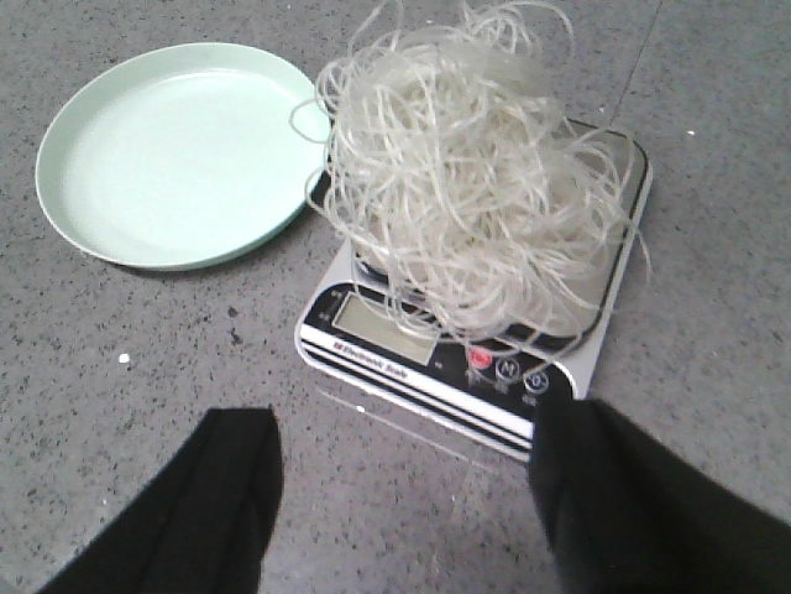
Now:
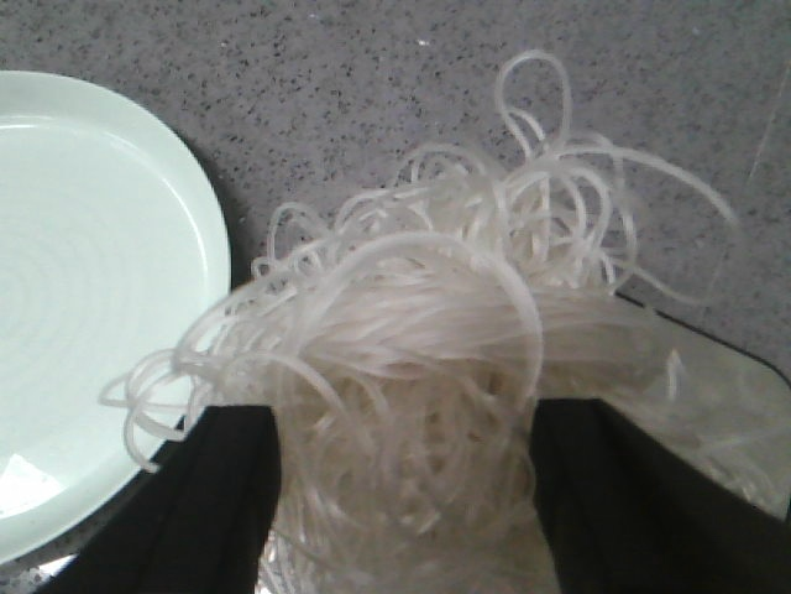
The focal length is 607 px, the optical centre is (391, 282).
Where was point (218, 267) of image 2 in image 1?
[321, 125]
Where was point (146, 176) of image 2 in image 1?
[275, 93]
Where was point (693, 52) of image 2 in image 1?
[598, 14]
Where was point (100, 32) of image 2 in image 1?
[240, 30]
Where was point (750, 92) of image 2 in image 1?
[635, 32]
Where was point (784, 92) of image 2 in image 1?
[657, 30]
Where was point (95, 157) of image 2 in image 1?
[246, 87]
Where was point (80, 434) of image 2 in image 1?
[253, 212]
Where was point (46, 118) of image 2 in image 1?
[217, 69]
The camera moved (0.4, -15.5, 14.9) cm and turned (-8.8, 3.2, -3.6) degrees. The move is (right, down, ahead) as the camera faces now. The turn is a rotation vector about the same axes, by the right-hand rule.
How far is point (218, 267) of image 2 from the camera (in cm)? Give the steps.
Same point in image 1: (321, 125)
Lens distortion: small
Corrected for the turn = (321, 125) rotated by (8.8, -3.2, 3.6) degrees = (295, 13)
Shift in y = 13 - 267 = -254 px
Pixels from centre = 13 - 282 = -269 px
Depth = (focal length * move down - pixels from centre * move ahead) / shift = (607 * (-15.5) - (-269) * 14.9) / (-254) = (-9408.5 - (-4008.1)) / (-254) = -5400.4 / (-254) = 21.3 cm
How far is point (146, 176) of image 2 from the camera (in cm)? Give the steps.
Same point in image 1: (275, 93)
Lens distortion: small
Corrected for the turn = (275, 93) rotated by (8.8, -3.2, 3.6) degrees = (247, -27)
Shift in y = -27 - 176 = -203 px
Pixels from centre = -27 - 282 = -309 px
Depth = (focal length * move down - pixels from centre * move ahead) / shift = (607 * (-15.5) - (-309) * 14.9) / (-203) = (-9408.5 - (-4604.1)) / (-203) = -4804.4 / (-203) = 23.7 cm
